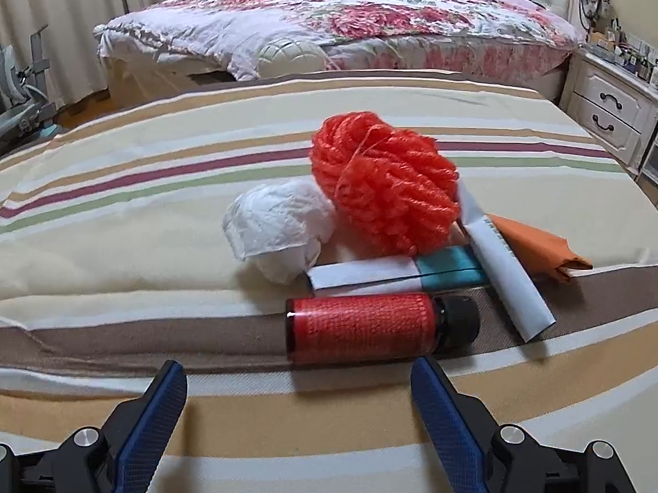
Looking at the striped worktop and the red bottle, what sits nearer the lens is the red bottle.
